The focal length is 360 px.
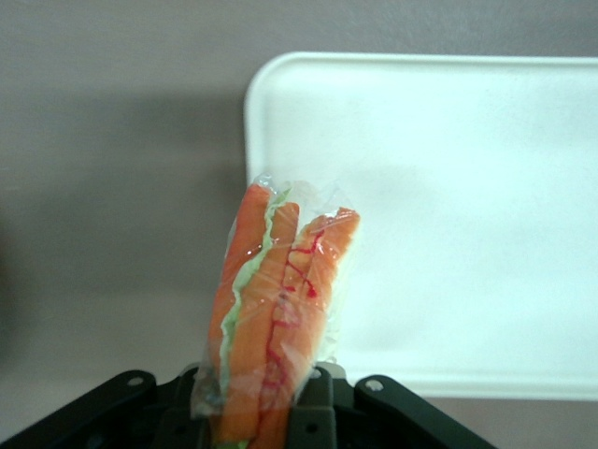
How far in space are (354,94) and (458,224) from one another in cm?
11.8

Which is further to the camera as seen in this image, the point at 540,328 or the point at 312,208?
the point at 540,328

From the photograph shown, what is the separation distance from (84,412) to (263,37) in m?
0.206

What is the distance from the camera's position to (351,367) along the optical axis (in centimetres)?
31.4

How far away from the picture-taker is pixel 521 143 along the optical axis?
0.238 meters

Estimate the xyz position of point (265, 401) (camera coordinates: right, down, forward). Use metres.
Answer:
(-0.010, 0.046, 0.098)

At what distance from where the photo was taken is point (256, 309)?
0.112 metres

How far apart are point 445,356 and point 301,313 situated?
244 mm

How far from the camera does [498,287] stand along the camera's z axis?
281 mm

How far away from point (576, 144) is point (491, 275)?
4.15 inches

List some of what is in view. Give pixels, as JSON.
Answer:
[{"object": "clear-wrapped triangular sandwich", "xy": [277, 318]}]

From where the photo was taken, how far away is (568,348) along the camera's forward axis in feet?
0.995

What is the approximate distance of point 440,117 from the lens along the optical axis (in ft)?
0.761

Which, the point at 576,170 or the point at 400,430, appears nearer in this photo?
the point at 400,430

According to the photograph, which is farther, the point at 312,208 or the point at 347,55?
the point at 312,208

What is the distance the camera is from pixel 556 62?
219 mm

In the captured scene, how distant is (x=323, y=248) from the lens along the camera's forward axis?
0.131 m

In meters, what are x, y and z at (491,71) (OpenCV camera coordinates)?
(0.117, -0.097, 0.221)
